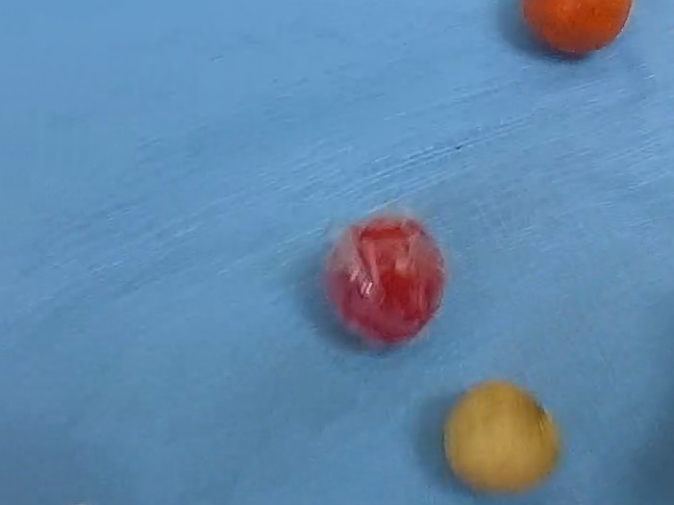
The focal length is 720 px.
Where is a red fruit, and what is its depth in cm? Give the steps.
Pixel: (382, 266)
Edge pixels: (353, 226), (420, 332)
Apparent span = sqrt((420 - 353)^2 + (332 - 226)^2) = 125 px
True span ≈ 2.9 cm
Distance = focal length * true span / apparent span = 720 * 2.9 / 125 = 16.7 cm
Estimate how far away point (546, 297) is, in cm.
17.8
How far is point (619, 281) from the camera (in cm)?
17.9
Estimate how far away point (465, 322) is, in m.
0.177
